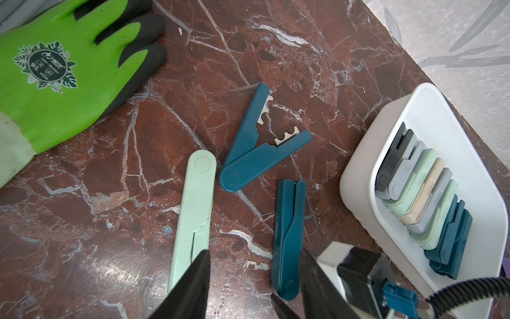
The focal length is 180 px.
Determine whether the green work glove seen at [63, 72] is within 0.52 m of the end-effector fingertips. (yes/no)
Yes
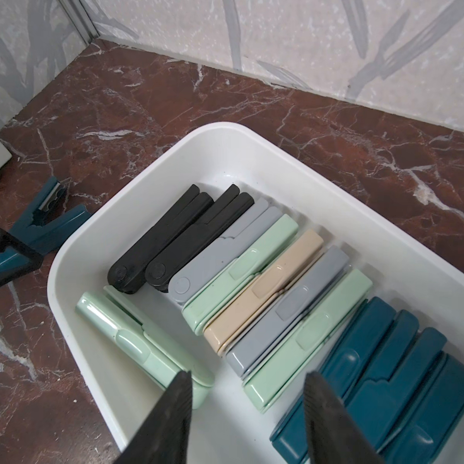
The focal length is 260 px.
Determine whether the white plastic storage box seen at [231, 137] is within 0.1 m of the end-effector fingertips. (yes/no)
No
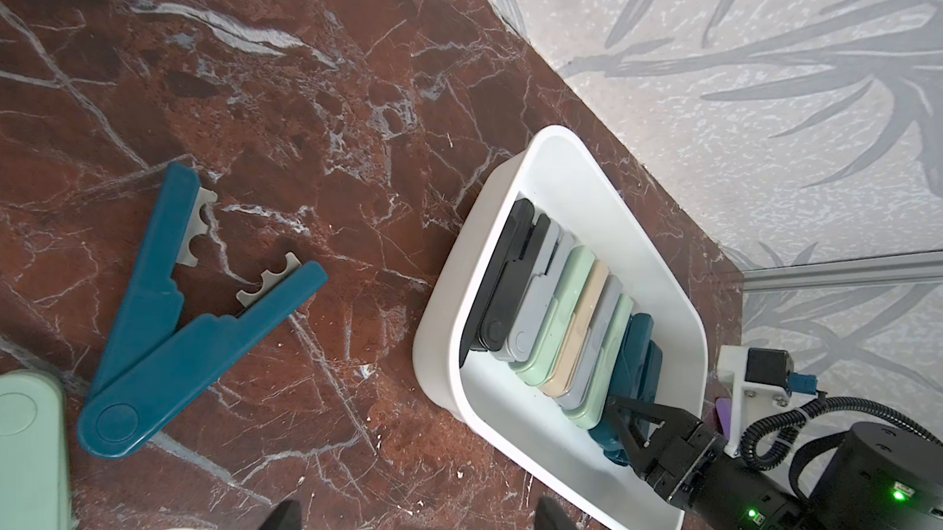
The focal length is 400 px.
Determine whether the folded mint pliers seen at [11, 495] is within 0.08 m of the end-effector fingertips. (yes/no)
No
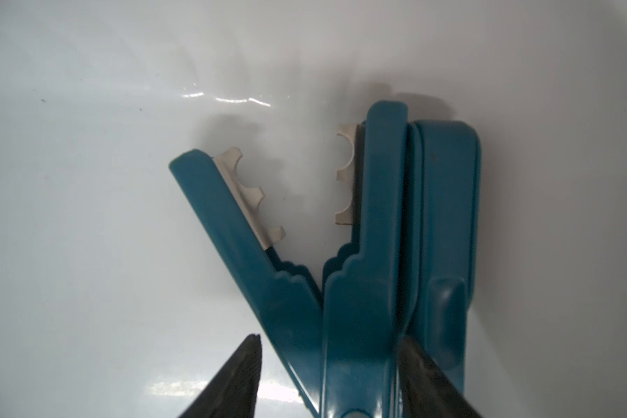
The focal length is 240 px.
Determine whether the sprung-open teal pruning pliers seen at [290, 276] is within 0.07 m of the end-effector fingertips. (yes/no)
Yes
